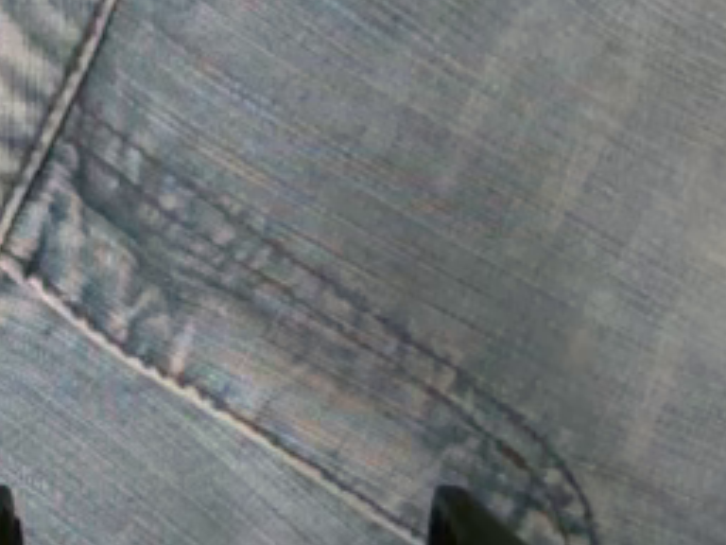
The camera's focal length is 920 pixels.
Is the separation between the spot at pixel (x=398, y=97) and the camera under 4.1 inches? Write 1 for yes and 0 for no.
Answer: 0
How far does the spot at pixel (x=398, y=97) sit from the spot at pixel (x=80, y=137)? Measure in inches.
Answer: Approximately 2.6 inches.
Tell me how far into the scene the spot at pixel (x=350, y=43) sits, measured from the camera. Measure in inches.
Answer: Approximately 7.5 inches.
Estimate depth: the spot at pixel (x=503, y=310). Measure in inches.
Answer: Approximately 8.2 inches.
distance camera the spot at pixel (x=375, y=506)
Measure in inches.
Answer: Approximately 8.0 inches.
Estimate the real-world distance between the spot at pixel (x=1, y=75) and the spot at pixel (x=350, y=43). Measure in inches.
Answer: Approximately 2.8 inches.
